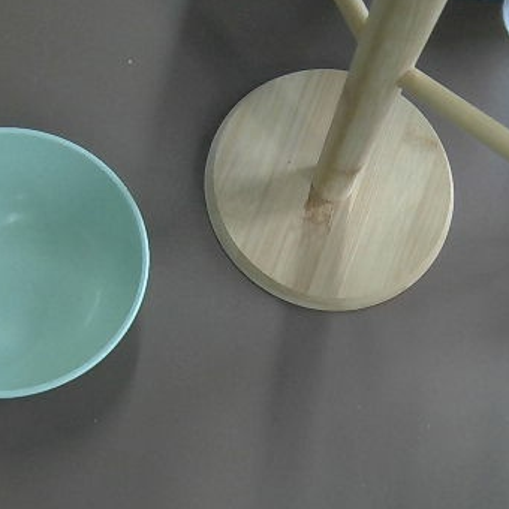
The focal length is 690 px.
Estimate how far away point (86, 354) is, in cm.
33.7
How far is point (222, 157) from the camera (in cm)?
40.2
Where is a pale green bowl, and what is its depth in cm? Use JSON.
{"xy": [0, 265], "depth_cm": 37.2}
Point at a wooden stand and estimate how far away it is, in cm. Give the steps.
Pixel: (330, 190)
Edge pixels: (299, 72), (433, 259)
Span in pixels = √((433 - 299)² + (259 - 72)²) = 230 px
Actual span ≈ 14.0 cm
Distance from the camera = focal length · actual span / span in pixels = 690 · 14.0 / 230 = 42.0 cm
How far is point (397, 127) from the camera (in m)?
0.422
